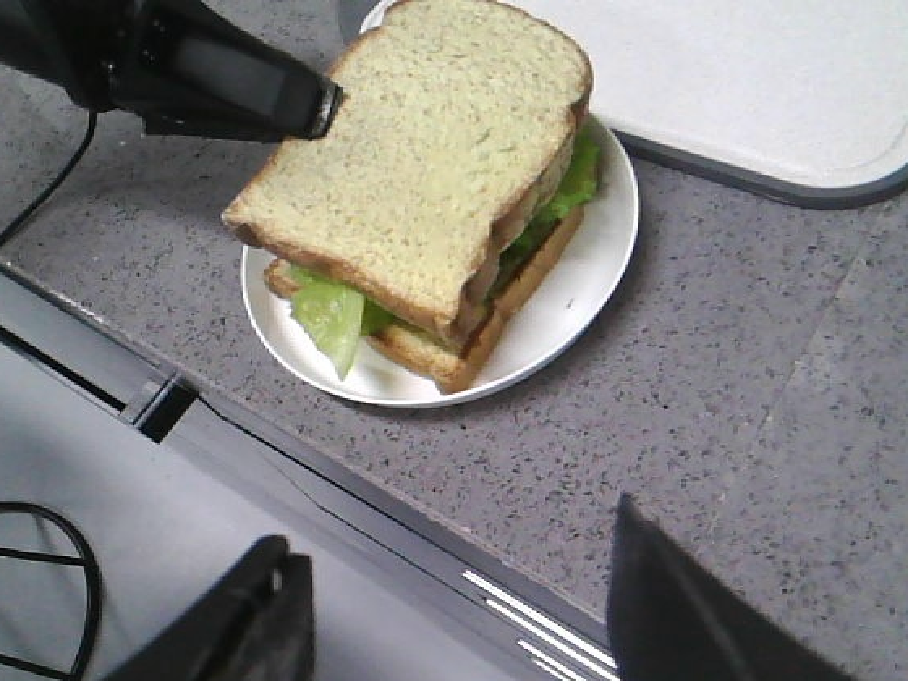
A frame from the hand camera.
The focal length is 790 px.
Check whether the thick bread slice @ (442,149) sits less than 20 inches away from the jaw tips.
yes

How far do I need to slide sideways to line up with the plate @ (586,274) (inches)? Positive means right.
2.3

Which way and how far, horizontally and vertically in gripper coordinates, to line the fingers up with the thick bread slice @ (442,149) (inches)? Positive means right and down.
(-0.1, -1.6)

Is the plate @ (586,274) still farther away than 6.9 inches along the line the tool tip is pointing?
yes

